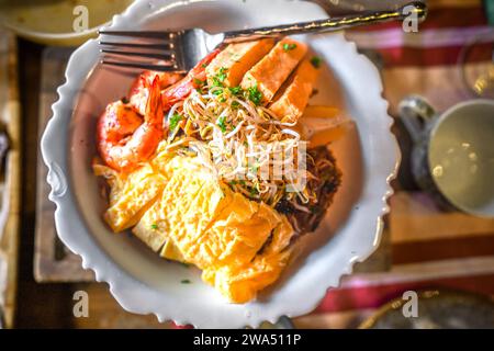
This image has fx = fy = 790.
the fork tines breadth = 1 inch.
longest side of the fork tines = 2 inches.
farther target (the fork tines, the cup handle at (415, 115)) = The cup handle.
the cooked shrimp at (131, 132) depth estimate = 20 inches.
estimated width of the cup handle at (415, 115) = 1 inch.
